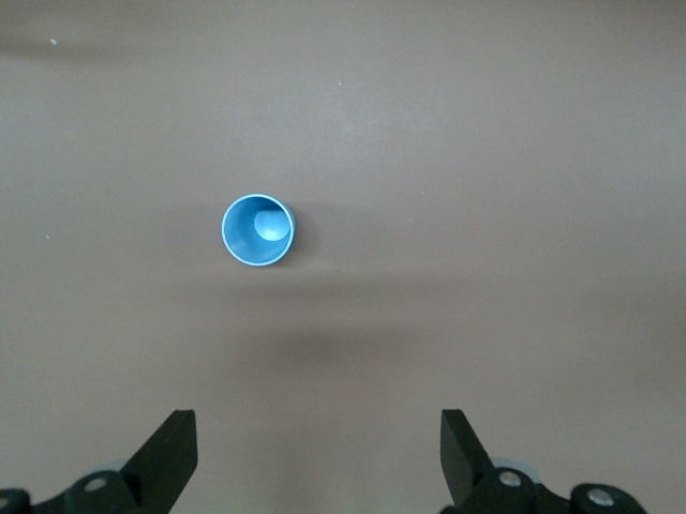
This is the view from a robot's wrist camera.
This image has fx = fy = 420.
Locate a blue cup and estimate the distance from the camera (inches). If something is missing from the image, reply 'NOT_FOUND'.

x=257, y=229, 22.0 inches

